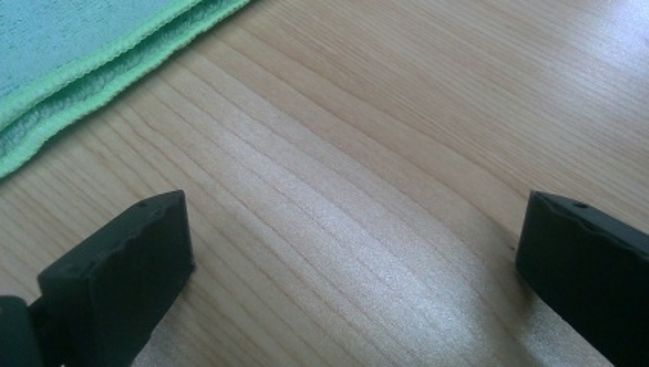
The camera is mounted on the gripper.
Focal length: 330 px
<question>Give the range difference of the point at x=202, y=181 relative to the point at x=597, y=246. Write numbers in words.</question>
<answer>Five centimetres.</answer>
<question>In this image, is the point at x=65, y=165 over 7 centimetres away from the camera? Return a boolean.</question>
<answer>True</answer>
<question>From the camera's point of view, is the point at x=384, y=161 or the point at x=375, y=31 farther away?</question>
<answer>The point at x=375, y=31.</answer>
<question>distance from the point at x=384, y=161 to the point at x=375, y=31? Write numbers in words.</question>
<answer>Six centimetres.</answer>
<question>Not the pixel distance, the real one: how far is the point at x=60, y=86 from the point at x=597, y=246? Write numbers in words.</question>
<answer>Fifteen centimetres.</answer>
